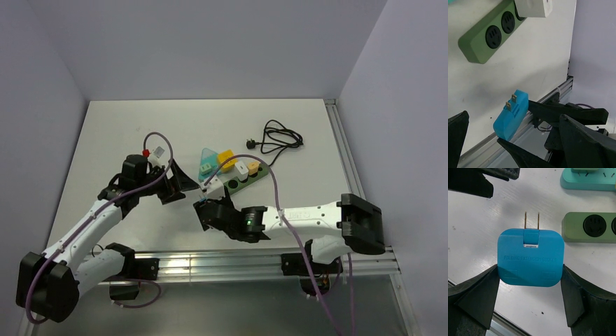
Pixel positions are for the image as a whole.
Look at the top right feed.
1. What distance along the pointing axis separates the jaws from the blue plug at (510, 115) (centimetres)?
Around 2.6 cm to go.
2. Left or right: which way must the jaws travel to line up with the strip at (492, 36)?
left
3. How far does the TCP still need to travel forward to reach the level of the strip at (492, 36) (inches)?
Something like 6.2 in.
